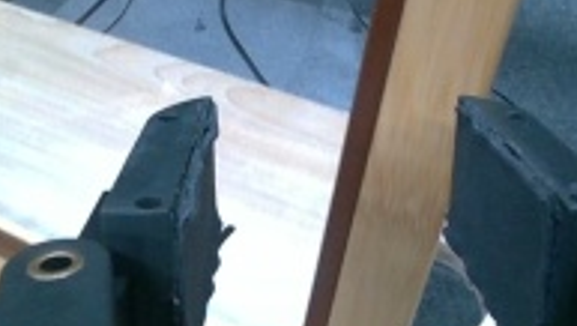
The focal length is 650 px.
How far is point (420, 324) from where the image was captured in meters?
0.289

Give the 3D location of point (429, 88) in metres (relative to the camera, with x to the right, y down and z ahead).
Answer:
(0.023, -0.013, 0.107)

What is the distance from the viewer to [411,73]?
10.7 centimetres

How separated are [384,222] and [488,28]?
48 mm

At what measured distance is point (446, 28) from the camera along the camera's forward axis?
0.099 m

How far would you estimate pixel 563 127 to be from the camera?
122.9 cm

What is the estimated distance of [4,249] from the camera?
20.8 cm

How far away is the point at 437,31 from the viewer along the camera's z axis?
0.328 ft

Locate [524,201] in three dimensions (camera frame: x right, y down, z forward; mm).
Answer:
(29, 5, 80)

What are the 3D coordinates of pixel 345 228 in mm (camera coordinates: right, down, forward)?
(12, 13, 138)

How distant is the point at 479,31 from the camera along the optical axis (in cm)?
9.7

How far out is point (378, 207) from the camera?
128mm

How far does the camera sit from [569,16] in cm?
143.2
